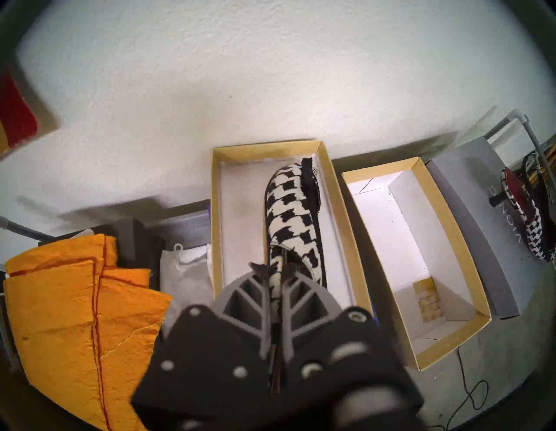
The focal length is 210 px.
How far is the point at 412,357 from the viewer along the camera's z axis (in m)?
0.223

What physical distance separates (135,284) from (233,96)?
0.733 ft

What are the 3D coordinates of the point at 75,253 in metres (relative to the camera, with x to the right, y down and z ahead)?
(-0.226, 0.044, 0.199)

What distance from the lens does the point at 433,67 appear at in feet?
0.702

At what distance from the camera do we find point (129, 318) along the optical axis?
0.623 ft

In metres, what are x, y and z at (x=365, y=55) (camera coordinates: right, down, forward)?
(0.089, -0.158, 0.187)

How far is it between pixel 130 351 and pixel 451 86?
0.513m

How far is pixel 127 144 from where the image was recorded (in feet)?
0.703

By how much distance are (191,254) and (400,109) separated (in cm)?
39.3

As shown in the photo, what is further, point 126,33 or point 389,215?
point 389,215

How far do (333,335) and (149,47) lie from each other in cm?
21.1

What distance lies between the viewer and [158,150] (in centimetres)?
23.9

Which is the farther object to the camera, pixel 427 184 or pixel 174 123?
pixel 427 184

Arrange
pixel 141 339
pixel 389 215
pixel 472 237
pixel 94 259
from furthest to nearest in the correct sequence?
pixel 389 215 → pixel 472 237 → pixel 94 259 → pixel 141 339

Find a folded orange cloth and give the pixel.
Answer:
[75,325]

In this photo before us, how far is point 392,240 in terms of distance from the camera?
0.366 m

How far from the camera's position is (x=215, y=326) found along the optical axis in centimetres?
7.2

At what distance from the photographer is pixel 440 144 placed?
443mm
